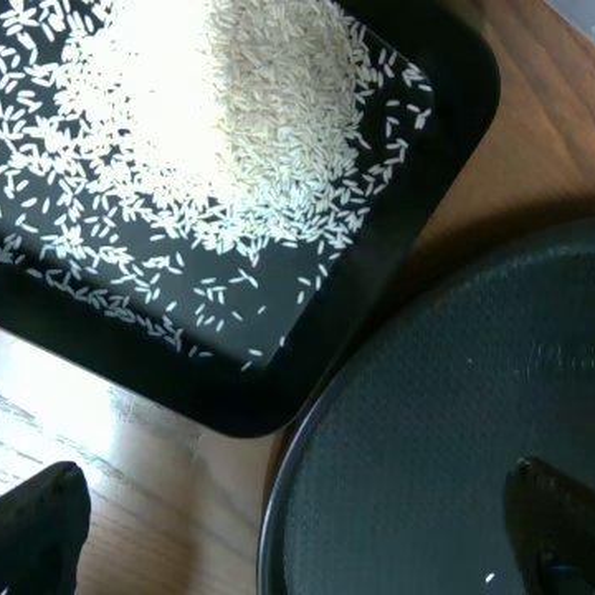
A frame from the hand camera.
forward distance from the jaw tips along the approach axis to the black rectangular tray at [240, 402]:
13 centimetres
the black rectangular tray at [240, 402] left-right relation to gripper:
left
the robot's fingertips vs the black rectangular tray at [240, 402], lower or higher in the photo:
lower
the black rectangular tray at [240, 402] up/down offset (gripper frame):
down 8 centimetres
